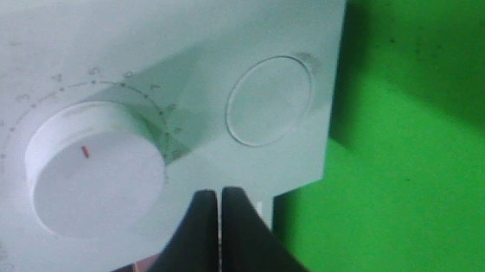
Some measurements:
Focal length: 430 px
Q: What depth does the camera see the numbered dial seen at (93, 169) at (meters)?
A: Around 0.114 meters.
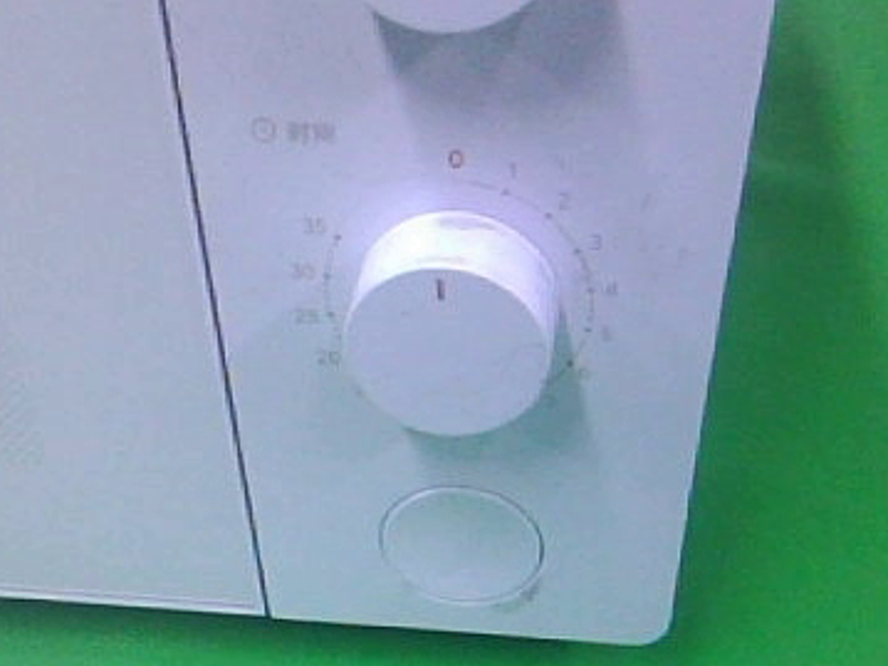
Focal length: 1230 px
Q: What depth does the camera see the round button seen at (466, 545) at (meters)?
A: Around 0.264 meters.
